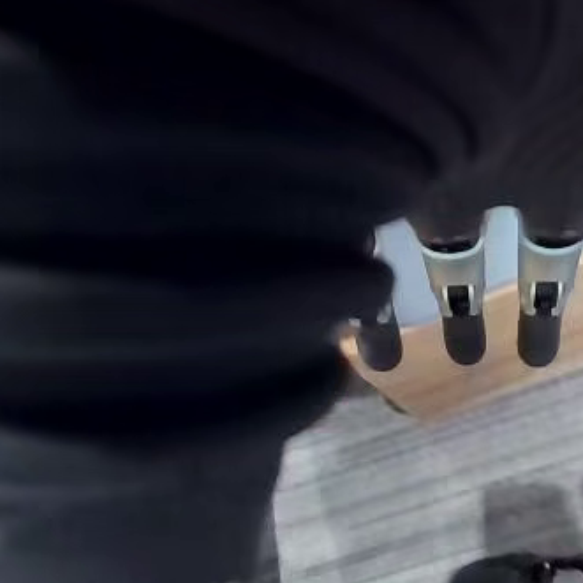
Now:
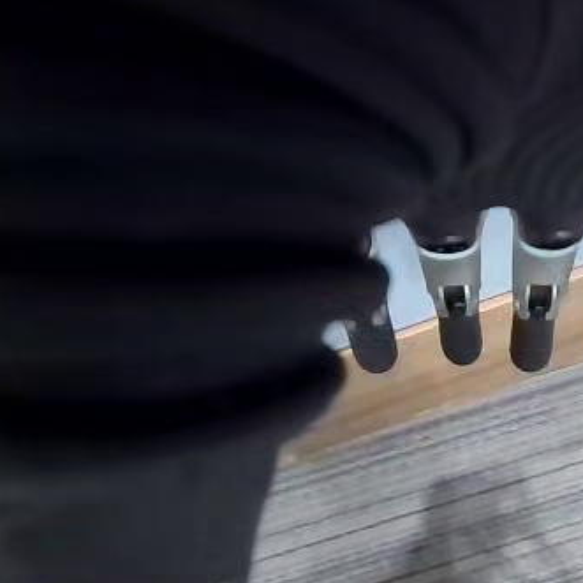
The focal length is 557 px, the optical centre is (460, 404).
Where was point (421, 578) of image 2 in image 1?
[548, 534]
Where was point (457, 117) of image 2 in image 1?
on the gripper
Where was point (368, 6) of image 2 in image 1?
on the gripper
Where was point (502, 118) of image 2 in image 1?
on the gripper
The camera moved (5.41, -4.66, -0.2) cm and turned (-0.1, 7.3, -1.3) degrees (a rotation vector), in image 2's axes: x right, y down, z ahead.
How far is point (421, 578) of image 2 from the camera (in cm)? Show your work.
Match in image 1: (548, 534)
Lens distortion: small
Without the rotation = (548, 534) rotated by (0.1, -7.3, 1.3) degrees = (473, 533)
Shift in x = 473 - 421 = 52 px
Pixels from centre = 473 - 460 = 13 px
Depth = (focal length * move right - pixels from centre * move ahead) / shift = (557 * 5.41 - 13 * (-0.2)) / 52 = (3013.37 - (-2.6)) / 52 = 3015.97 / 52 = 58.0 cm
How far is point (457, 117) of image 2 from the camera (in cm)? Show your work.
Match in image 1: it moves with the camera, so can't triangulate
Depth ~ 6.0 cm
